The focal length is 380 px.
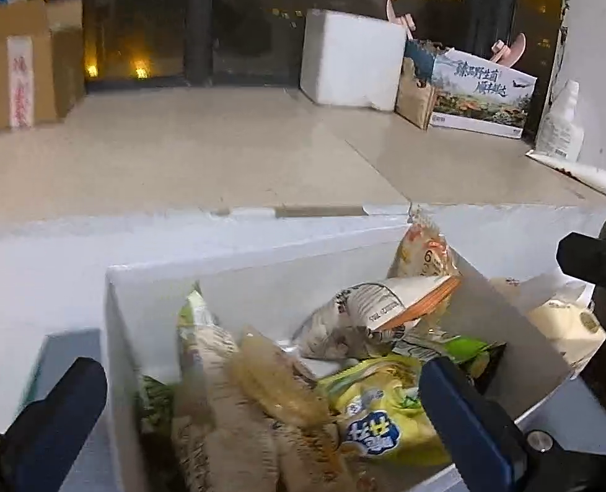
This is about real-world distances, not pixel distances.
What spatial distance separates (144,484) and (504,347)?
28.0 centimetres

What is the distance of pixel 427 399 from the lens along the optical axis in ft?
0.353

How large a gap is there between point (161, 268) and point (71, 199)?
13.2 cm

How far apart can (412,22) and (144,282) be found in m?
0.792

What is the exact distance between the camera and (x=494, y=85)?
0.659m

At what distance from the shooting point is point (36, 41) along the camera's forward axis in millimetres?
403

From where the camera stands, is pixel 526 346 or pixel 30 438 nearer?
pixel 30 438

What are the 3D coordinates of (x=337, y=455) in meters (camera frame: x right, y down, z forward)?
(0.025, 0.138, 0.225)

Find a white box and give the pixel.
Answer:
(129,378)

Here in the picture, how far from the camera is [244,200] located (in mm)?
336

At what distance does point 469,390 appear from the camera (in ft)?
0.306

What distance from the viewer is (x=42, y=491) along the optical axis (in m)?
0.059

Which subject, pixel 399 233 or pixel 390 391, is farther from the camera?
pixel 399 233

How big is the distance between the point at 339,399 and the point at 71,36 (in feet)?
2.244

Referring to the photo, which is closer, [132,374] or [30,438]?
[30,438]

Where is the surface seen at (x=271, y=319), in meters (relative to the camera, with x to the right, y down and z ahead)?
(-0.027, 0.065, 0.334)

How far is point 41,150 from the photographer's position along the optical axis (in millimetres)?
397

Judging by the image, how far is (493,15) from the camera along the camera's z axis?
30.79 inches
